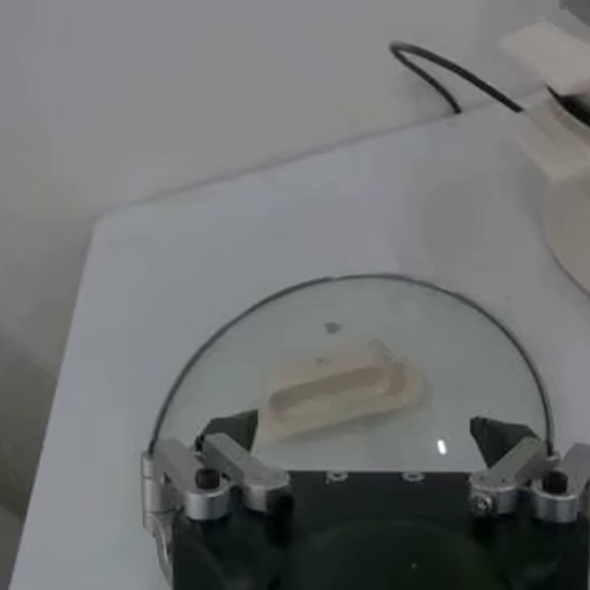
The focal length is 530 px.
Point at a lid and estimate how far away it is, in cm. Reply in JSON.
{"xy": [369, 359], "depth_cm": 34.1}
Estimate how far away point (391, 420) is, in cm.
35.5
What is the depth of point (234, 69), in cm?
54.2
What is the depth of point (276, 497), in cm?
15.2
